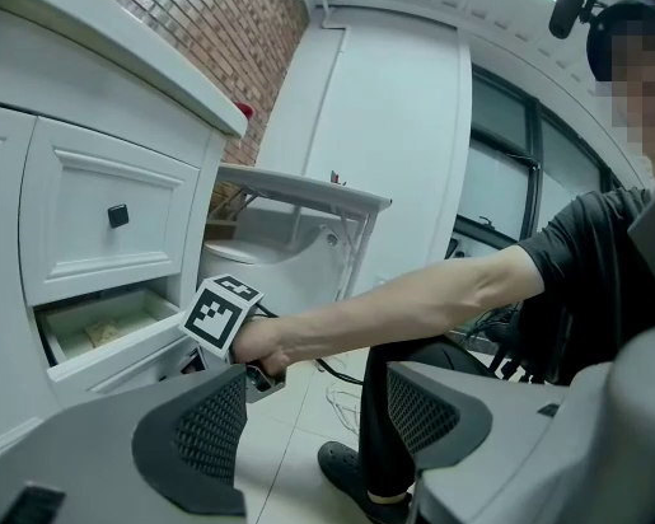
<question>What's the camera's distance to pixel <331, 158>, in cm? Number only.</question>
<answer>111.3</answer>
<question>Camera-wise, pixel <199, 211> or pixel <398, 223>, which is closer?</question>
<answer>pixel <199, 211></answer>
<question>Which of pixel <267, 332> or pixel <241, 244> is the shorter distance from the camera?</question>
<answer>pixel <267, 332></answer>
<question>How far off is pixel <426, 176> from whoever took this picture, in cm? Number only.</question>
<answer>104.6</answer>
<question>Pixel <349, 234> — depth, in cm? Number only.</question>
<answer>77.1</answer>
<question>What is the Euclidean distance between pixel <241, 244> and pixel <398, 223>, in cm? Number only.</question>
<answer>87.2</answer>
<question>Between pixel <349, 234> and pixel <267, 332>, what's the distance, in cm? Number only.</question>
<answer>61.4</answer>
